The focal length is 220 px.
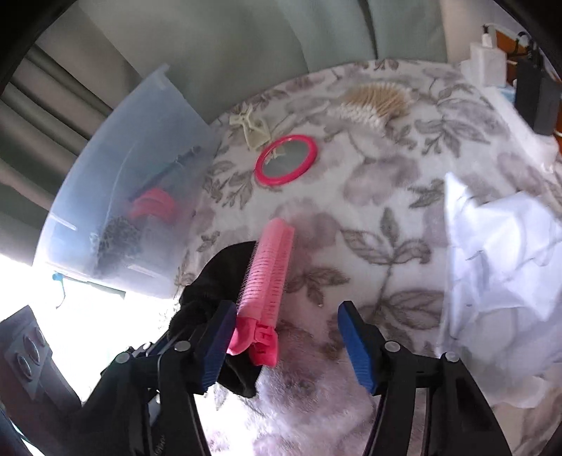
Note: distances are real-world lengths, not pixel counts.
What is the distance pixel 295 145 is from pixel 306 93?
0.12 m

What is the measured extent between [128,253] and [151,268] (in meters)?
0.03

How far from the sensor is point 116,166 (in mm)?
154

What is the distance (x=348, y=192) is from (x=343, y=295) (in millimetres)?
83

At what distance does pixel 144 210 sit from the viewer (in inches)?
7.73

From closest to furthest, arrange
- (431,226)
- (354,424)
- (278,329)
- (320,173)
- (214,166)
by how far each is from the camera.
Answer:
1. (354,424)
2. (431,226)
3. (278,329)
4. (320,173)
5. (214,166)

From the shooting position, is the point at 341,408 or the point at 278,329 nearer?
the point at 341,408

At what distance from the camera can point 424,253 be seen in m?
0.12

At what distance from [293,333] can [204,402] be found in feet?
0.38

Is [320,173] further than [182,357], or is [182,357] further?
[320,173]

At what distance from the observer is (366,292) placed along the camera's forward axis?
131 millimetres

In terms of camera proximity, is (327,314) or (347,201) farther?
(347,201)

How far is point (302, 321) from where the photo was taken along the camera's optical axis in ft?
0.47

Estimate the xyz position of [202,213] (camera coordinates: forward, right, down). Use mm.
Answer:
(251, -101, -41)

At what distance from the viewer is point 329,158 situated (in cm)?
18.9

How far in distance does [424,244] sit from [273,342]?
11.7cm

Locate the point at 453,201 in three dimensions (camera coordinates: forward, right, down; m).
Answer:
(0.119, 0.125, -0.033)

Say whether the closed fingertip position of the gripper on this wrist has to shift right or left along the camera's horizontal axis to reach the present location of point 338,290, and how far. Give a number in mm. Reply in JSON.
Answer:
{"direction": "right", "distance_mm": 36}

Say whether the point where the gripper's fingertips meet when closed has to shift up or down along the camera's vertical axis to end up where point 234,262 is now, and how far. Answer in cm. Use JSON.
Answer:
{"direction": "up", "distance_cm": 2.5}

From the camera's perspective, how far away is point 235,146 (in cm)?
28.2

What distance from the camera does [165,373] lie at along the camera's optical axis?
0.186ft

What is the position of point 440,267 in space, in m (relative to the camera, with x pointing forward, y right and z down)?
(0.112, 0.101, 0.014)

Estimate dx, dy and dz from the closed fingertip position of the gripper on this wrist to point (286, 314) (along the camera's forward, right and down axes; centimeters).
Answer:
(2.2, 0.1, 1.3)

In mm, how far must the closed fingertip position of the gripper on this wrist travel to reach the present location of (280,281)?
18

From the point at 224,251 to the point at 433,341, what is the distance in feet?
0.54

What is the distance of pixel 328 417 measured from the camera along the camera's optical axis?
107mm

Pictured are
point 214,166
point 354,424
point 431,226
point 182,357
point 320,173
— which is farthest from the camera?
point 214,166
